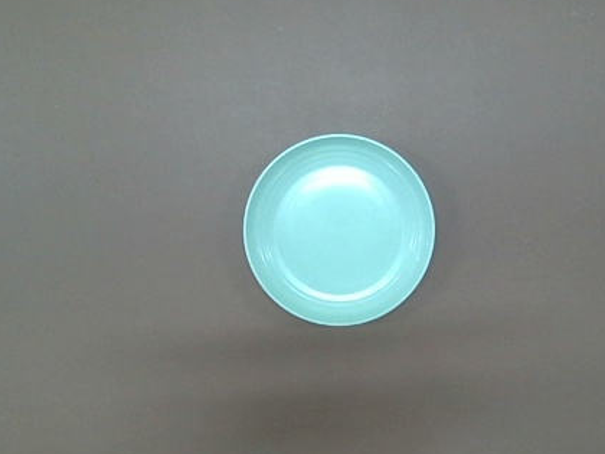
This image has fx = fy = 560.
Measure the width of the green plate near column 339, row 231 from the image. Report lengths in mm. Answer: About 197 mm.
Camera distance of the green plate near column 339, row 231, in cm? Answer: Approximately 59.7 cm.
